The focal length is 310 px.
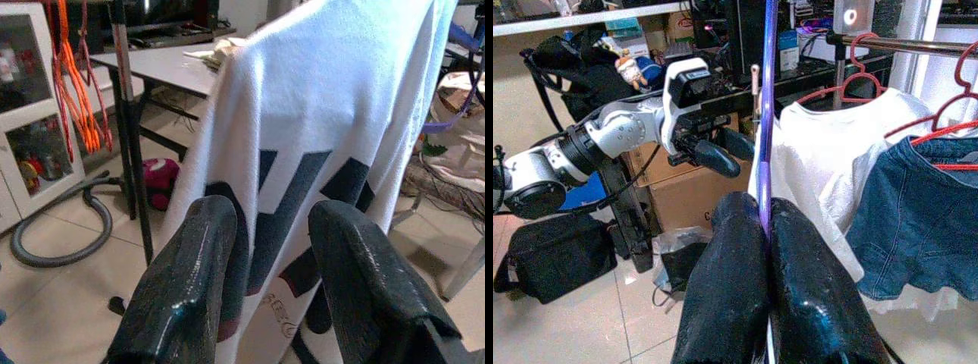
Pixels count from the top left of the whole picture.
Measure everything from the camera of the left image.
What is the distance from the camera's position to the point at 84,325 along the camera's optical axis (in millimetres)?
892

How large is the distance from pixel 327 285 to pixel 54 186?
1.395 m

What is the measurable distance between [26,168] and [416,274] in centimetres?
136.7

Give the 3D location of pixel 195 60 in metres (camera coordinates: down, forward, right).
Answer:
(-0.400, 1.015, -0.162)

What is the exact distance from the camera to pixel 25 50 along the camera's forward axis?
3.446ft

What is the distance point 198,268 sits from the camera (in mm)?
64

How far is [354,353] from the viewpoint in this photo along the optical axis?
6.7 cm

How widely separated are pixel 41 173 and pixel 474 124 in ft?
5.011

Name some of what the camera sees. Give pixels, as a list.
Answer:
- shirt [325,114]

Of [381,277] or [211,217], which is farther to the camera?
[211,217]

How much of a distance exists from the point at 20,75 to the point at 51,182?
0.417m

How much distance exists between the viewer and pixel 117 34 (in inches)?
21.09

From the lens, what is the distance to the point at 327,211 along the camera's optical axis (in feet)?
0.285

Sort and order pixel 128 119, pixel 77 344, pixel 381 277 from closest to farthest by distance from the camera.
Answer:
pixel 381 277
pixel 128 119
pixel 77 344

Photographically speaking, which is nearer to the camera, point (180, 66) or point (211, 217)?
point (211, 217)

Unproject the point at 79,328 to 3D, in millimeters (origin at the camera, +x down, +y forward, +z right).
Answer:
(422, 882, -472)

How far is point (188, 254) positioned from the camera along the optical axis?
0.067 meters

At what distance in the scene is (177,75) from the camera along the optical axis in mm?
860
